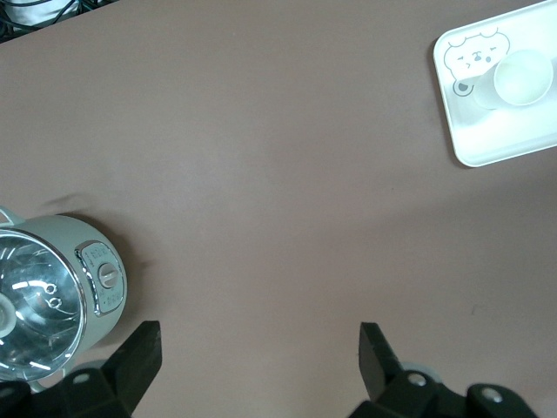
Which one is less deep in the scene, the point at [540, 96] or the point at [312, 321]? Return JSON.
=> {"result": "point at [540, 96]"}
What is the distance between the tray at [498, 140] and the point at [540, 96], measured point to point? (Unit: centimeters) Roughly is fine. Return JSON.
=> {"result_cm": 10}
Please report the distance between the lens and the tray at [498, 140]. (Unit: centimeters) Roughly is fine. Return JSON.
=> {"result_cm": 55}
Find the distance between the point at [439, 77] and the point at [170, 316]. (Unit: centimeters) Roughly is fine. Return JSON.
=> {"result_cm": 63}
